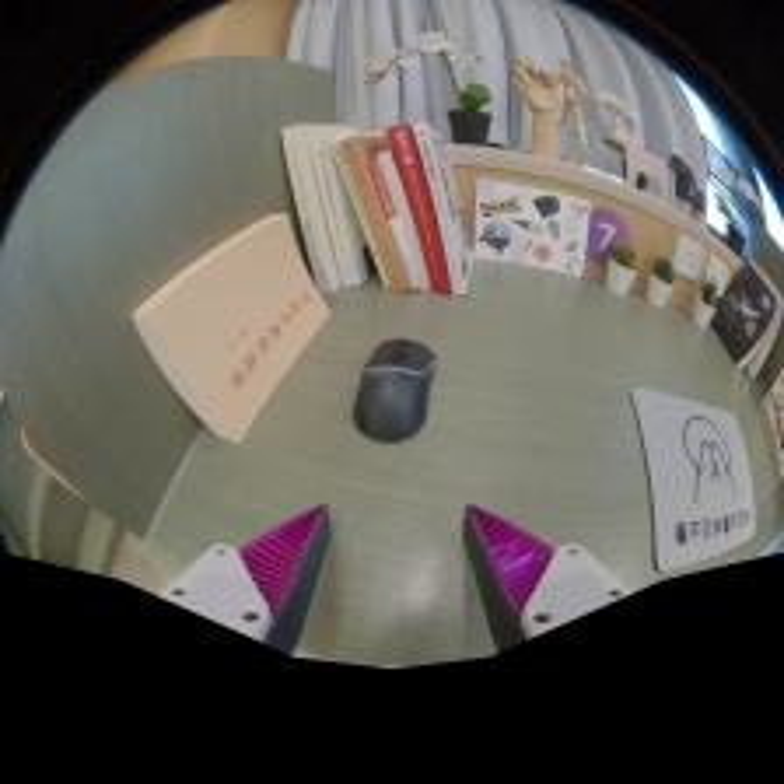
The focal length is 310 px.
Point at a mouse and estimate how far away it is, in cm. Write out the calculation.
Location: (393, 393)
Endpoints: (361, 384), (427, 396)
Span in the image = √((427 - 361)² + (396 - 384)²) = 67 px
Actual span ≈ 5.4 cm
Distance = focal length · actual span / span in the image = 310 · 5.4 / 67 = 25.0 cm
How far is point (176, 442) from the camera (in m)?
0.23
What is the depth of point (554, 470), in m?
0.21
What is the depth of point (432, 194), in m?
0.30
